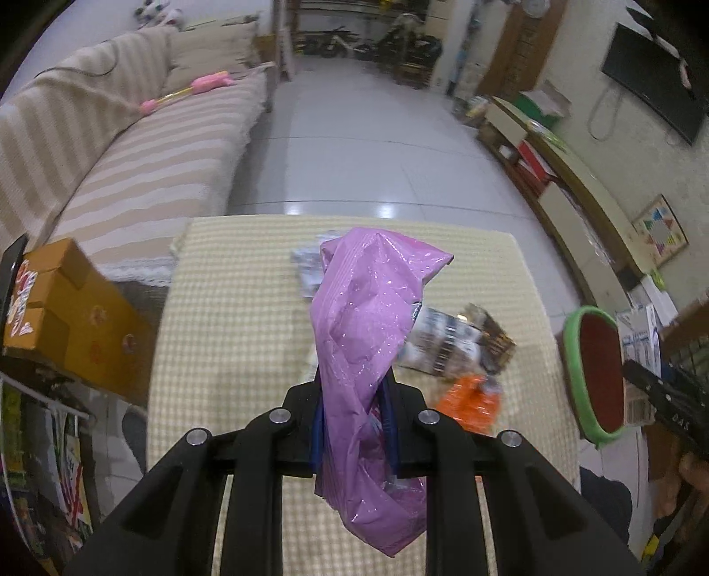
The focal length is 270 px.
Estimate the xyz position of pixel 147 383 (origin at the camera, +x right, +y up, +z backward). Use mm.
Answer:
(-270, -111, -267)

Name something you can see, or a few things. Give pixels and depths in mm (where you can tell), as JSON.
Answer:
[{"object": "crumpled purple plastic bag", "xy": [367, 319], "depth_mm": 104}, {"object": "cardboard box", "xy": [75, 314]}]

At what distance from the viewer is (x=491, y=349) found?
292mm

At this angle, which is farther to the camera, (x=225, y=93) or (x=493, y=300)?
(x=225, y=93)

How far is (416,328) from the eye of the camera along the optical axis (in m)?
0.256

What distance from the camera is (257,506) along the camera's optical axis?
0.043m

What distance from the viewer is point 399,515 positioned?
0.076m

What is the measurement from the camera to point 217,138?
580 mm

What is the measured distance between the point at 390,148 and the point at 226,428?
1539mm

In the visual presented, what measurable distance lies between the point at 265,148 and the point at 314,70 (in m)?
2.103

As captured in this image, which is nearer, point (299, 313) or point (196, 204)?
point (299, 313)

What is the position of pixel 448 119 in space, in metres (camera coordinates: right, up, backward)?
(0.790, 1.519, -1.844)

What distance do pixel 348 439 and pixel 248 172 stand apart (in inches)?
50.98

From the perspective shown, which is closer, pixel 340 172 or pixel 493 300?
pixel 493 300

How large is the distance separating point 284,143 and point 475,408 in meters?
1.483

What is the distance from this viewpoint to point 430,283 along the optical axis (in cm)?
34.7

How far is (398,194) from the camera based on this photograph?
1.140 meters

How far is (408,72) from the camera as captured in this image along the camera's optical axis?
7.035ft
